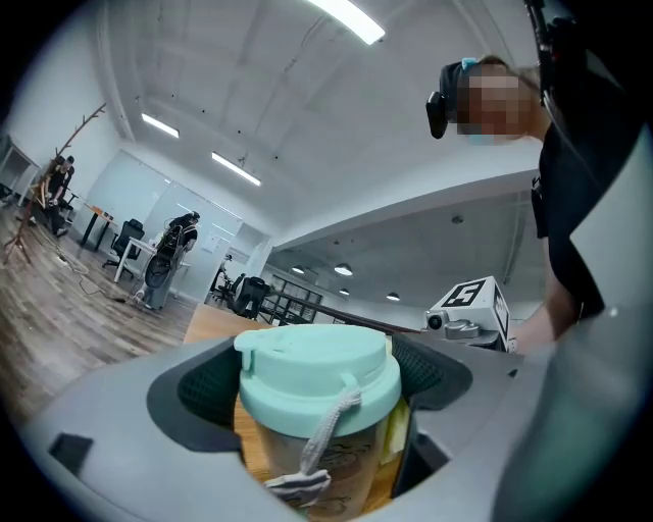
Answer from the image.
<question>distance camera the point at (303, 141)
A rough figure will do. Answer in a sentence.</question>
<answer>I'd say 2.6 m.</answer>
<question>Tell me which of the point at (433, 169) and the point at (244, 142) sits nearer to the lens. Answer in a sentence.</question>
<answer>The nearer one is the point at (433, 169).</answer>
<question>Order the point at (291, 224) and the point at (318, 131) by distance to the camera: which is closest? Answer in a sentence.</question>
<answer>The point at (318, 131) sits closer.</answer>
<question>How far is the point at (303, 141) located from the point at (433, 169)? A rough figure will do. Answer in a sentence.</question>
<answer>I'd say 2.5 m.</answer>
